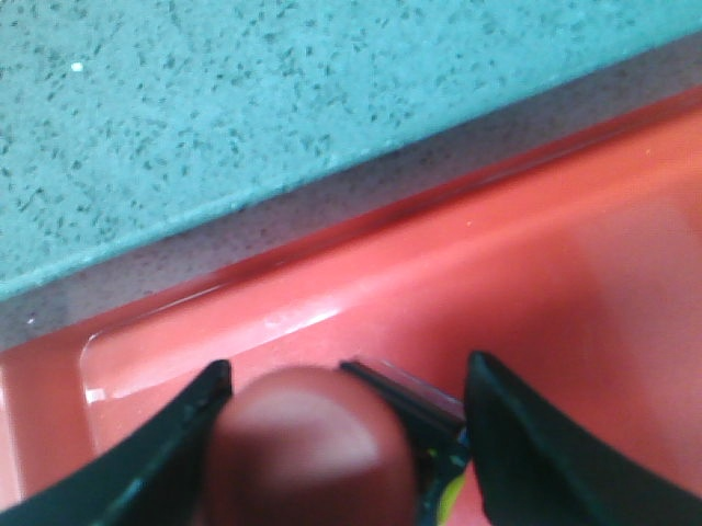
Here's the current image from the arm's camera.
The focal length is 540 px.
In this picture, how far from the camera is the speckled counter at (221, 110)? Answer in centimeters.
The speckled counter at (221, 110) sits about 13.2 cm away.
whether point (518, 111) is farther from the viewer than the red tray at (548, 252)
no
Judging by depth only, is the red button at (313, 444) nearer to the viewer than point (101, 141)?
yes
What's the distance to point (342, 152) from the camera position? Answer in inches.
Roughly 4.9 in.
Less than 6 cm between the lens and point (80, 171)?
no
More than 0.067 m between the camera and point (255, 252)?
yes
